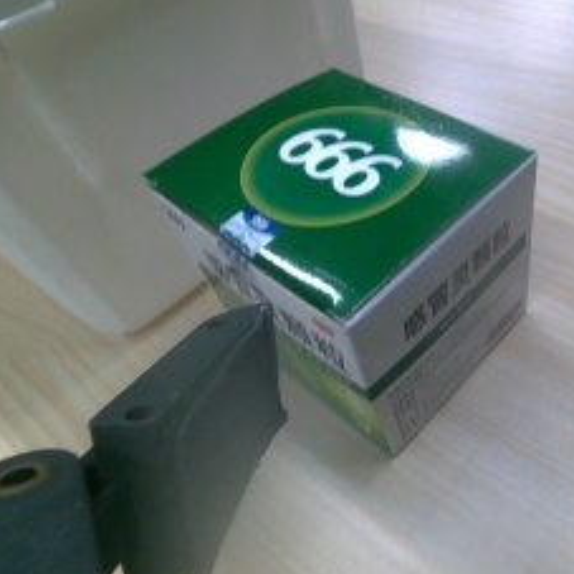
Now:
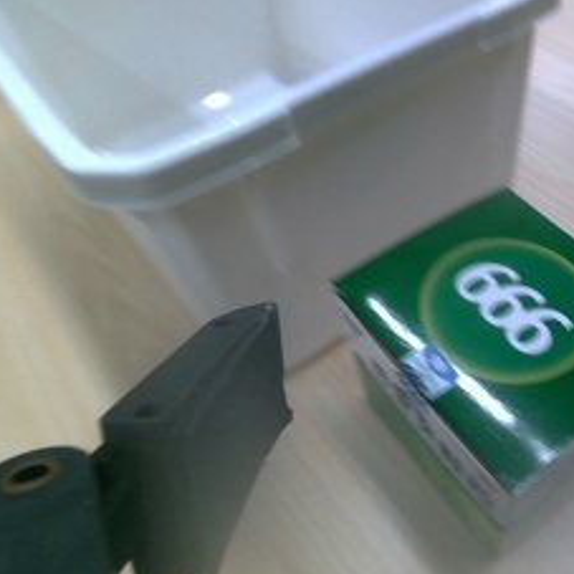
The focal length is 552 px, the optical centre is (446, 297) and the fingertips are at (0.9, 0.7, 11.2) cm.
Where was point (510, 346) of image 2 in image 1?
[336, 193]
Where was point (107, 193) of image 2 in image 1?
out of view
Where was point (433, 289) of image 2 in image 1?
[254, 161]
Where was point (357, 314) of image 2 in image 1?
[175, 201]
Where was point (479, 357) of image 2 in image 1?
[302, 209]
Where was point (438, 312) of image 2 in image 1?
[260, 179]
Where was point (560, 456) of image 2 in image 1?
[392, 278]
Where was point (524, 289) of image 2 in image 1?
[351, 143]
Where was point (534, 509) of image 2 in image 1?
[411, 379]
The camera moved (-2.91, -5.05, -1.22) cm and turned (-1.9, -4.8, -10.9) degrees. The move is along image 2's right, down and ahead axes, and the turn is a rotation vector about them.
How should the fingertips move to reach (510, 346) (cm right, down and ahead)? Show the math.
Match in image 1: (336, 193)
Lens distortion: small
Without the rotation = (336, 193) rotated by (1.9, 4.8, 10.9) degrees = (406, 161)
Disparity in y = 161 - 346 = -185 px
Pixels from centre = 161 - 297 = -136 px
Depth = (focal length * move down - pixels from centre * move ahead) / disparity = (552 * (-5.05) - (-136) * (-1.22)) / (-185) = (-2787.6 - 165.92) / (-185) = -2953.52 / (-185) = 16.0 cm
Right of the camera = (x - centre x) * depth / focal length = (510 - 446) * 16.0 / 552 = 1.9 cm
Down from the camera = (y - centre y) * depth / focal length = (346 - 297) * 16.0 / 552 = 1.4 cm
Offset = (right, down, depth) - fingertips = (1.9, 1.4, 16.0) - (0.9, 0.7, 11.2) = (1.0, 0.7, 4.8) cm
Between the fingers? no
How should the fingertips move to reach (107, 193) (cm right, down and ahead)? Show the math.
Match in image 1: out of view, so can't triangulate
Depth: about 13.3 cm
Right of the camera = (x - centre x) * depth / focal length = (107 - 446) * 13.3 / 552 = -8.2 cm
Down from the camera = (y - centre y) * depth / focal length = (193 - 297) * 13.3 / 552 = -2.5 cm
Offset = (right, down, depth) - fingertips = (-8.2, -2.5, 13.3) - (0.9, 0.7, 11.2) = (-9.1, -3.2, 2.1) cm
Between the fingers? no
